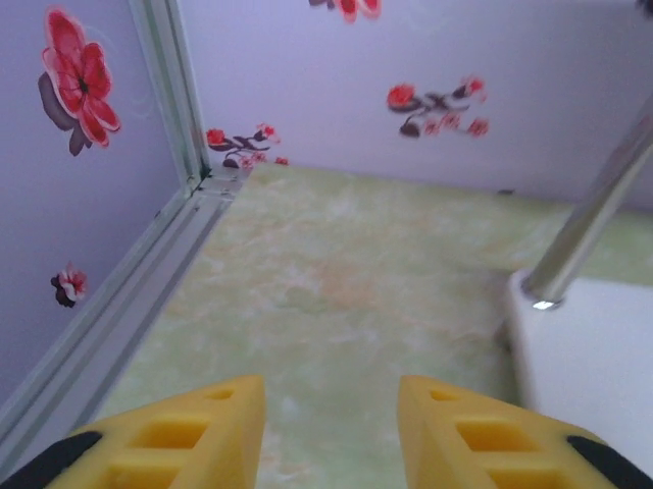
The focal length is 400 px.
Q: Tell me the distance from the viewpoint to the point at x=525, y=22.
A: Around 37.1 cm.
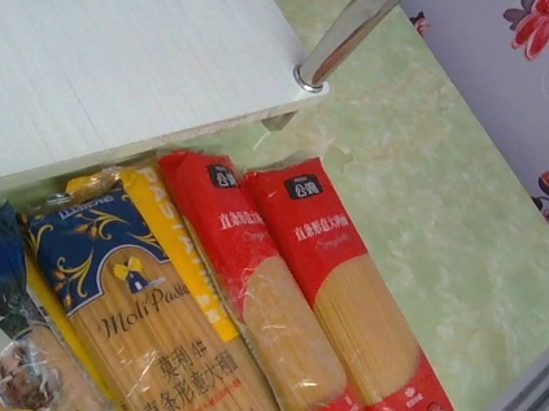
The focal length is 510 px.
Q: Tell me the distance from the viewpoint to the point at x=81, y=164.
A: Around 32.5 cm.
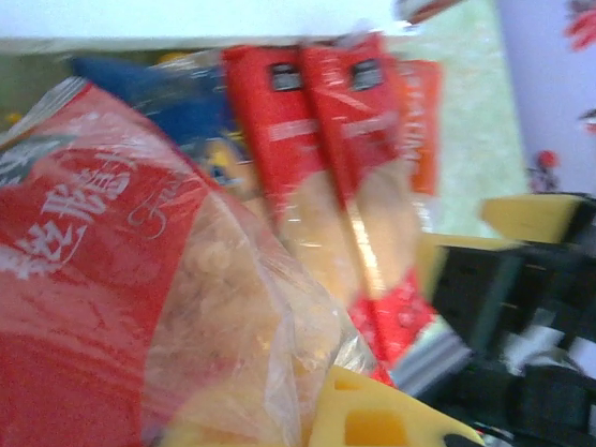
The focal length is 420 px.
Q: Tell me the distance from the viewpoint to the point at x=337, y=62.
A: Around 31.5 cm.
